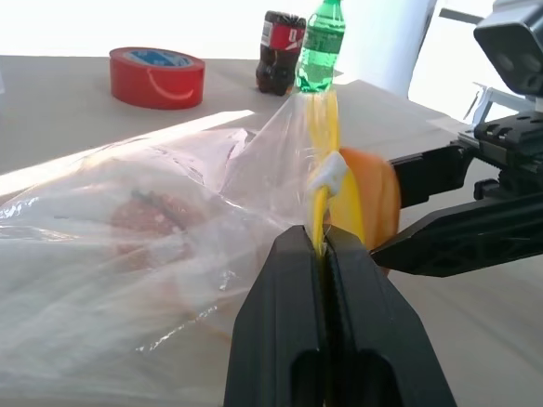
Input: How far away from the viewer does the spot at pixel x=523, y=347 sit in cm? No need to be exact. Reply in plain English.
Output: From the viewpoint of this photo, the spot at pixel x=523, y=347 is 20 centimetres away.
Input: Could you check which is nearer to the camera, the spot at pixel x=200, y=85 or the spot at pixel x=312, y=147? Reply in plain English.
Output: Of the spot at pixel x=200, y=85 and the spot at pixel x=312, y=147, the lower depth value goes to the spot at pixel x=312, y=147.
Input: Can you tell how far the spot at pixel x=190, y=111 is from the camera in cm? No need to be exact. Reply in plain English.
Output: The spot at pixel x=190, y=111 appears at a camera distance of 45 centimetres.
